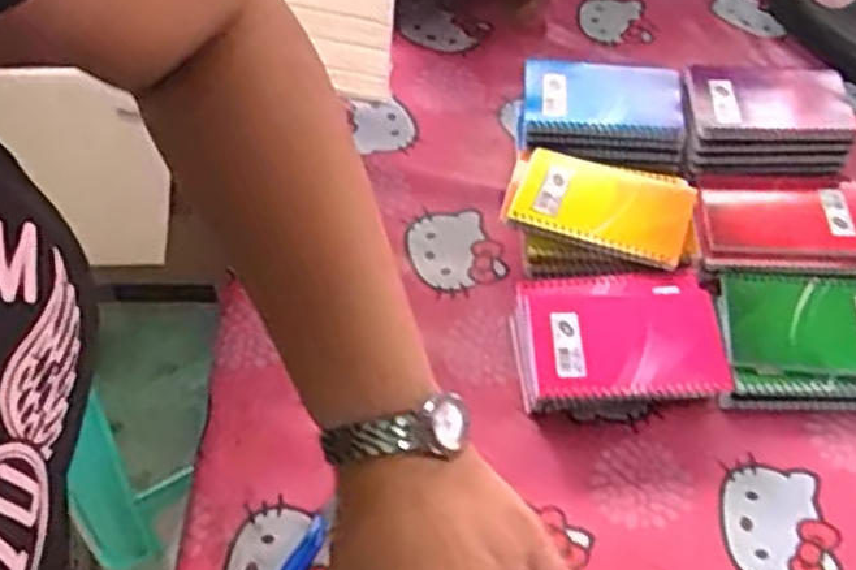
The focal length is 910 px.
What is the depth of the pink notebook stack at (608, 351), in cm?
65.4
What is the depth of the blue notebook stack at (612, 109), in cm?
78.6
